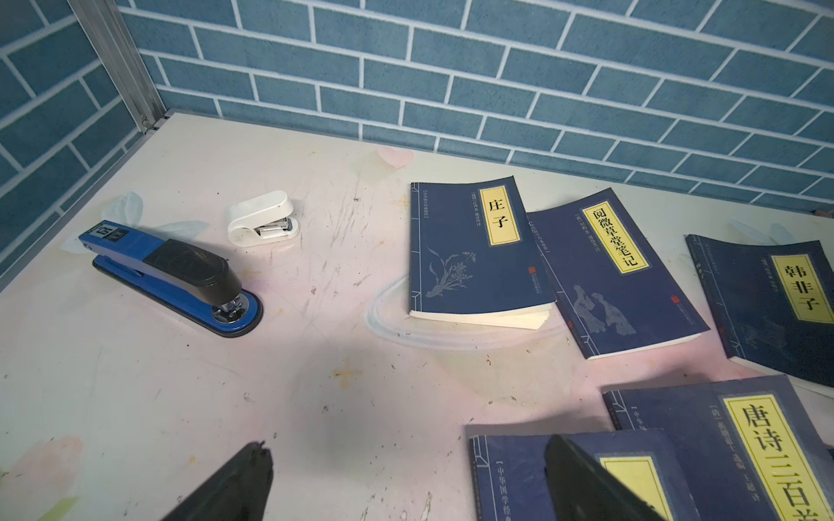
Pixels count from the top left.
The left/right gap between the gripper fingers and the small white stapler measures 14.1 cm left.
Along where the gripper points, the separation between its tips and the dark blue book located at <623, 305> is 19.5 cm.
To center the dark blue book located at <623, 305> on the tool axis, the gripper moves 22.4 cm right and 7.1 cm down.
